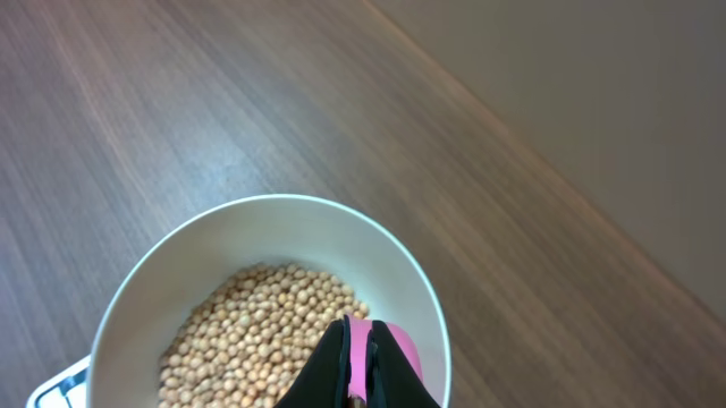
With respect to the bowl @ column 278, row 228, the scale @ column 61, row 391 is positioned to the left in the frame.
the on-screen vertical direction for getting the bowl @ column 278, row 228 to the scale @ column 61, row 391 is down
